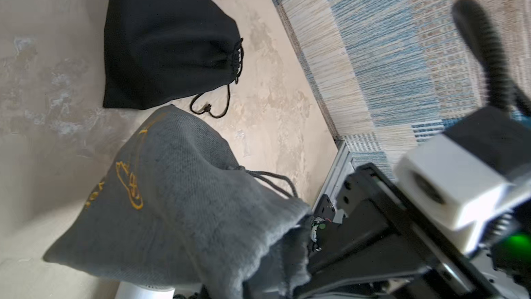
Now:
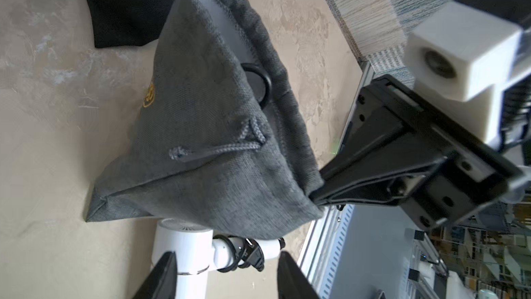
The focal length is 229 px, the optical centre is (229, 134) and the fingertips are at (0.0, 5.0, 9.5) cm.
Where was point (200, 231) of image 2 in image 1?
[162, 290]
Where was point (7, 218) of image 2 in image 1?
out of view
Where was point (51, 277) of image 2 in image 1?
out of view
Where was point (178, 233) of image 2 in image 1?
[140, 290]
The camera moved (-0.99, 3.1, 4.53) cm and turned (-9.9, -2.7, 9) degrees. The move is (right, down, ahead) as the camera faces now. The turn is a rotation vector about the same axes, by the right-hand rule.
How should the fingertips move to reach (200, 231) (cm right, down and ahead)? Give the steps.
Match in image 1: (162, 290)
Lens distortion: small, but non-square pixels can throw off triangulation
Estimated depth ~ 24.8 cm
Right of the camera ~ -3.1 cm
Down from the camera ~ 9.9 cm
Offset = (right, down, depth) - fingertips = (-3.1, 9.9, 24.8) - (0.0, 5.0, 9.5) = (-3.1, 4.9, 15.3) cm
Between the fingers? no
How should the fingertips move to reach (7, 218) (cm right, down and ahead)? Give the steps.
Match in image 1: out of view, so can't triangulate
Estimated depth ~ 20.8 cm
Right of the camera ~ -20.2 cm
Down from the camera ~ 7.2 cm
Offset = (right, down, depth) - fingertips = (-20.2, 7.2, 20.8) - (0.0, 5.0, 9.5) = (-20.2, 2.2, 11.3) cm
Between the fingers? no
